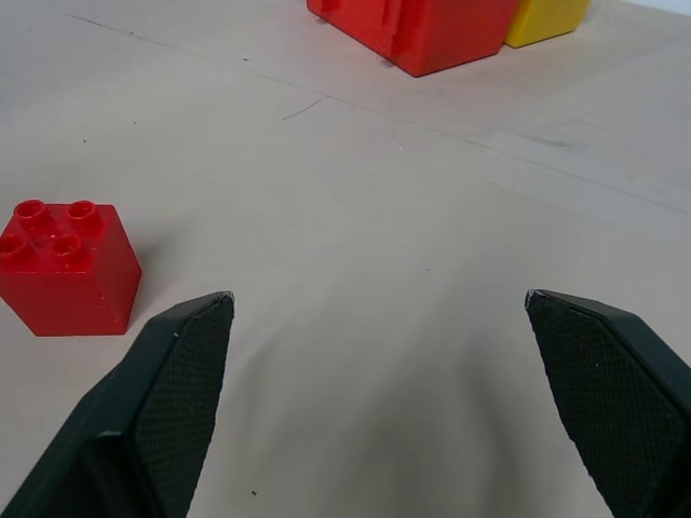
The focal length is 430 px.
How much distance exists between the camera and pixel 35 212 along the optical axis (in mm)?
133

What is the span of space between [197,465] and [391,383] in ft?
0.26

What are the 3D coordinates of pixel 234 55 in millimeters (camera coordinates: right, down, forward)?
(-73, -141, 293)

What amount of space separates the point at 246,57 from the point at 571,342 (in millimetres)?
282

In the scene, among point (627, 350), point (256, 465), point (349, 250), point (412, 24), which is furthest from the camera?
point (412, 24)

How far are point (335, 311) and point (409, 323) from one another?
0.092ft

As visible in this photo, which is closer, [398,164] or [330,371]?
[330,371]

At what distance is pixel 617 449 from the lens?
0.228 ft

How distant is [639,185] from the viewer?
0.776 ft

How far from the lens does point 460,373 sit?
0.15 metres

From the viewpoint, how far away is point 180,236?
0.582 ft

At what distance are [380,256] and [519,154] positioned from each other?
0.12 m

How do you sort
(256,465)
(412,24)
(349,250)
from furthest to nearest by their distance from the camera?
(412,24) > (349,250) > (256,465)

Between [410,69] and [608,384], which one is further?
[410,69]

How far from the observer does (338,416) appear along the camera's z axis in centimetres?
13.4

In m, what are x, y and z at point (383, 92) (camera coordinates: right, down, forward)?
(0.028, -0.108, 0.276)

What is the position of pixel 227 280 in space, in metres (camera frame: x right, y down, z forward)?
(-0.044, 0.008, 0.166)

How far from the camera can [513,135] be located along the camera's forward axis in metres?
0.26

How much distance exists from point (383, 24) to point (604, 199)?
182 mm

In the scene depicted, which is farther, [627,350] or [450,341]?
[450,341]

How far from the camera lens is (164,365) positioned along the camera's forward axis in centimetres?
6.5

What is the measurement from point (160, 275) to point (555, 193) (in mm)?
196

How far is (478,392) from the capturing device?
0.465 ft
